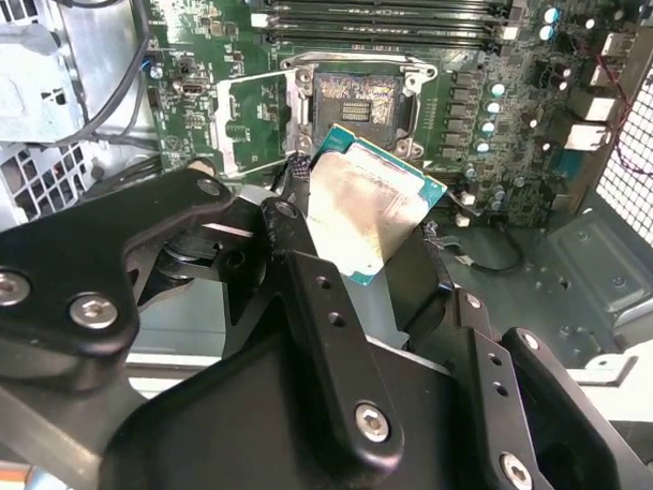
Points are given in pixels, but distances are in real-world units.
Q1. How far are pixel (x=60, y=223) and pixel (x=462, y=38) from each other?
A1. about 262 millimeters

Q2. Which has more distance from the camera: pixel (x=191, y=67) or pixel (x=258, y=335)?
A2. pixel (x=191, y=67)

Q3. Which one's further back, pixel (x=349, y=266) or pixel (x=147, y=379)?
A3. pixel (x=147, y=379)

